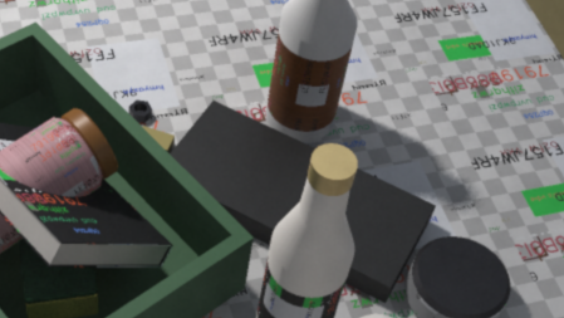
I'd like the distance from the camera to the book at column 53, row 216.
Looks like 71.1 cm.
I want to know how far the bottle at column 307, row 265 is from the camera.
66.7 cm or so.
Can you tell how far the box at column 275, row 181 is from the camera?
87.1 cm from the camera.
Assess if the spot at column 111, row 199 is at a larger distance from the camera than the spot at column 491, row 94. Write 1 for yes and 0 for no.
0
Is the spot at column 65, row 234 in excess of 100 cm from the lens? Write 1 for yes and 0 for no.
0
